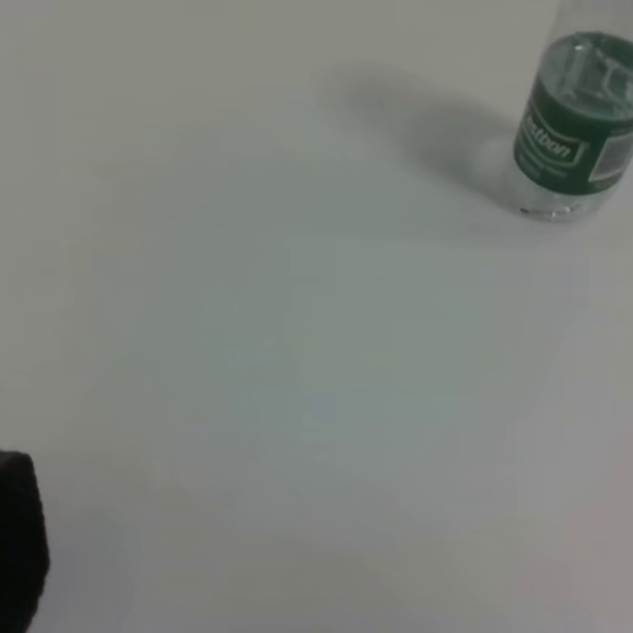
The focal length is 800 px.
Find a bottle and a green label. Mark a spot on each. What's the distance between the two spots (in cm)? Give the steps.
Bottle: at (611, 52), depth ~ 34.0 cm
Green label: at (576, 152), depth ~ 37.3 cm
Gap in the image plane ~ 3.5 cm
Depth gap = 37.3 - 34.0 = 3.3 cm
Total distance = sqrt(gap in the image plane**2 + depth gap**2) = sqrt(3.5**2 + 3.3**2) = 4.8 cm
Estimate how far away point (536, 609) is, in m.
0.298
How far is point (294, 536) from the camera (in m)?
0.313
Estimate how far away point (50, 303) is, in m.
0.383
